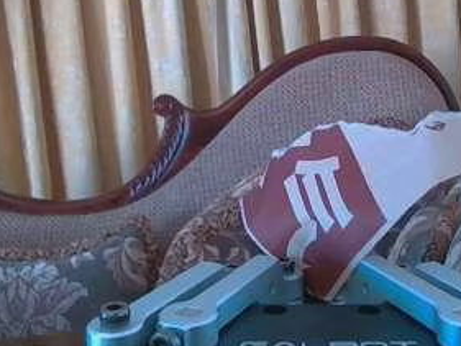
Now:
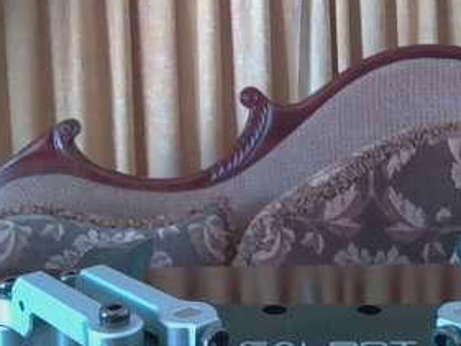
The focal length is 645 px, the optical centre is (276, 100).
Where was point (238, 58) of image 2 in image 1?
[154, 63]
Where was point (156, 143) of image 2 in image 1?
[72, 161]
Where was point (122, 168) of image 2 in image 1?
[35, 191]
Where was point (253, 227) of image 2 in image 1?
[174, 246]
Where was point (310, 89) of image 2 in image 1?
[232, 91]
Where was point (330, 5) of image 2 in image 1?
[247, 1]
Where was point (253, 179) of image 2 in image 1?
[173, 193]
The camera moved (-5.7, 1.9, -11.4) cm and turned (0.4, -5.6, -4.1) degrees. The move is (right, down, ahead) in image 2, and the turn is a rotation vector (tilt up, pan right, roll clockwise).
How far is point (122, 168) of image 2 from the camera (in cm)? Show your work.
Match in image 1: (35, 191)
Lens distortion: small
Corrected for the turn = (35, 191) rotated by (-0.4, 5.6, 4.1) degrees = (99, 178)
Disparity in x = 99 − 122 = -23 px
Pixels from centre = 99 − 276 = -177 px
Depth = (focal length × move right − pixels from centre × move ahead) ÷ disparity = (645 × (-5.7) − (-177) × (-11.4)) ÷ (-23) = (-3676.5 − 2017.8) ÷ (-23) = -5694.3 ÷ (-23) = 247.6 cm
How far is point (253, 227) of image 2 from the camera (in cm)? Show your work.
Match in image 1: (174, 246)
Lens distortion: small
Corrected for the turn = (174, 246) rotated by (-0.4, 5.6, 4.1) degrees = (227, 244)
Disparity in x = 227 − 253 = -26 px
Pixels from centre = 227 − 276 = -49 px
Depth = (focal length × move right − pixels from centre × move ahead) ÷ disparity = (645 × (-5.7) − (-49) × (-11.4)) ÷ (-26) = (-3676.5 − 558.6) ÷ (-26) = -4235.1 ÷ (-26) = 162.9 cm
